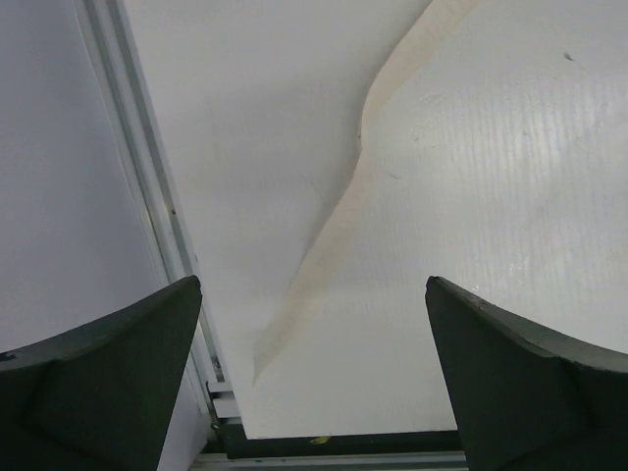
Measured from the camera, point (x=479, y=290) is 285 millimeters away.
The camera is separated from point (x=371, y=315) by 307 millimeters.
From the camera's viewpoint, the farther of point (x=596, y=79) and point (x=73, y=96) is point (x=73, y=96).
The vector from point (x=286, y=39) to point (x=596, y=79) has a length of 202 millimeters.
